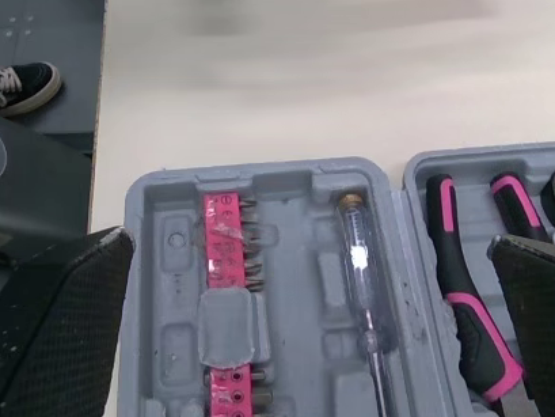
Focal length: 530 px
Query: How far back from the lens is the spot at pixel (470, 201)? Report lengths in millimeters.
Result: About 249mm.
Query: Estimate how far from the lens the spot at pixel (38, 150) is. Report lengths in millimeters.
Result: About 385mm.
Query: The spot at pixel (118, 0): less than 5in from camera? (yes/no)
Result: No.
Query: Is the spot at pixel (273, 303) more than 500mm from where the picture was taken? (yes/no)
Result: No.
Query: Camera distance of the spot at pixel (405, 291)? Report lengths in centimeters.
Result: About 21.9cm.
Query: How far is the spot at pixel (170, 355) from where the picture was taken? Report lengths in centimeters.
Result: About 22.1cm.
